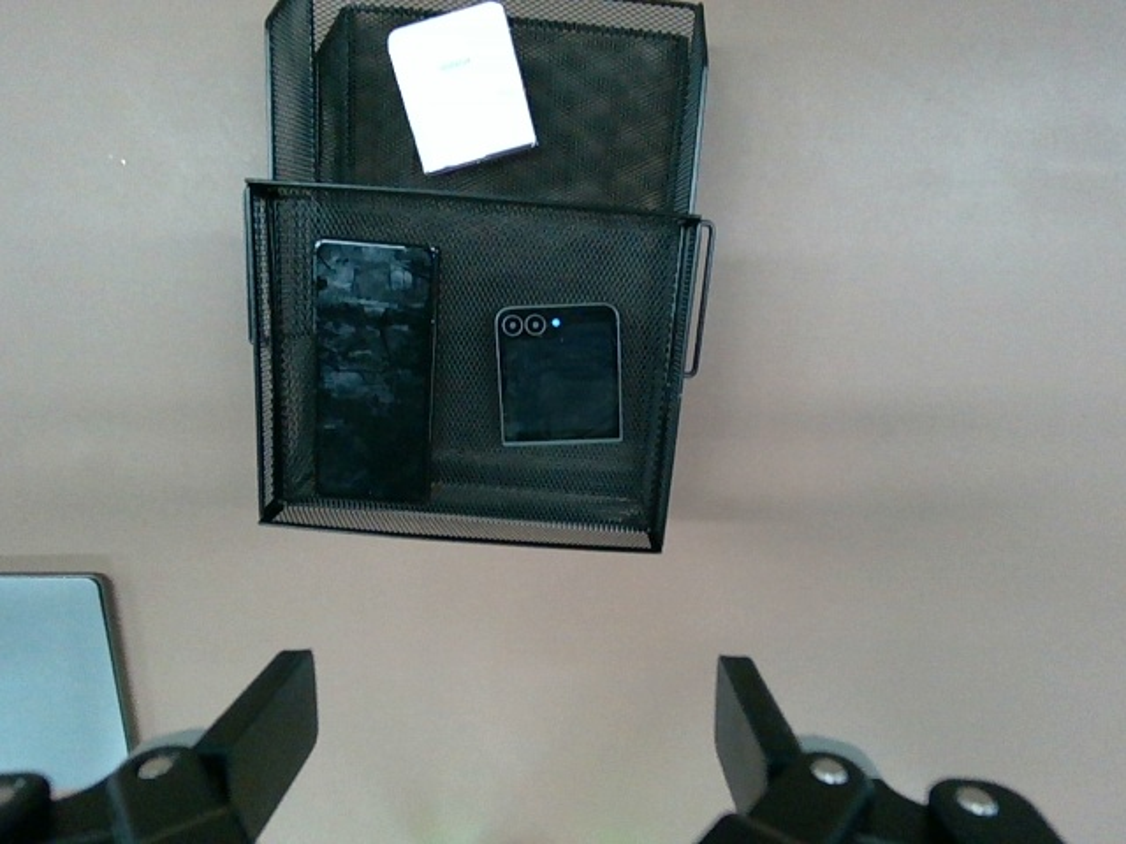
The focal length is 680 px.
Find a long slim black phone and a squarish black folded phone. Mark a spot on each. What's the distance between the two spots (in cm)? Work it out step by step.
Long slim black phone: pixel (373, 370), depth ≈ 41.2 cm
Squarish black folded phone: pixel (558, 373), depth ≈ 39.7 cm
Difference across the image ≈ 11.2 cm
Depth difference = 41.2 - 39.7 = 1.5 cm
Distance = sqrt(difference across the image^2 + depth difference^2) = sqrt(11.2^2 + 1.5^2) = 11.3 cm
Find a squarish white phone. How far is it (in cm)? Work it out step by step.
Position in the image: (463, 85)
Edges: (404, 104), (519, 72)
Span in pixels = sqrt((519 - 404)^2 + (104 - 72)^2) = 119 px
Physical span ≈ 8.0 cm
Distance = focal length * physical span / span in pixels = 680 * 8.0 / 119 = 45.7 cm
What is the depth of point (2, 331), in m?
0.53
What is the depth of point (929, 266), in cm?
51.8
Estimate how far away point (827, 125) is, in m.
0.49
